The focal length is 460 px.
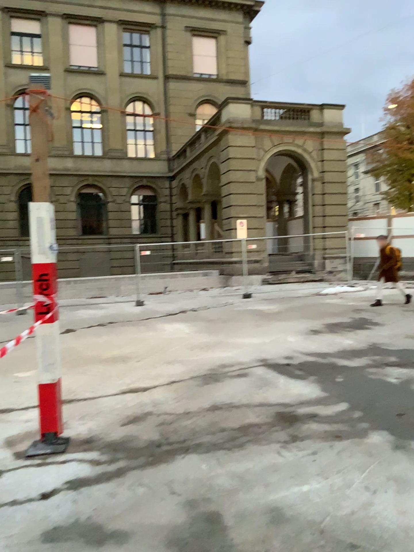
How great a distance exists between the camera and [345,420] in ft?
12.7

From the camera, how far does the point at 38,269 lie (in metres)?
3.82

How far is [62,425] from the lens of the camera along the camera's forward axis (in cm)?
419

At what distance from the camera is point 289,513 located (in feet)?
8.38

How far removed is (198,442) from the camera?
3.63 meters

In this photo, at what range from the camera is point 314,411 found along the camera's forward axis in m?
4.11

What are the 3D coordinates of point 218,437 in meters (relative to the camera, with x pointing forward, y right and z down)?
(3.69, 0.09, 1.35)

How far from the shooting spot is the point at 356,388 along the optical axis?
15.2 ft

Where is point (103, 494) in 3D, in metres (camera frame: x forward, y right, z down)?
(2.91, -0.65, 1.42)

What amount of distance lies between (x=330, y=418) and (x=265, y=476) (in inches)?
45.8

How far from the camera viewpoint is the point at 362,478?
114 inches

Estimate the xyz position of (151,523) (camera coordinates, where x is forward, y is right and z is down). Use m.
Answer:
(2.55, -0.31, 1.41)

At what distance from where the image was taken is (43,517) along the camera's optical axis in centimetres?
268

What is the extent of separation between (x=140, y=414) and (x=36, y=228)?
197 cm
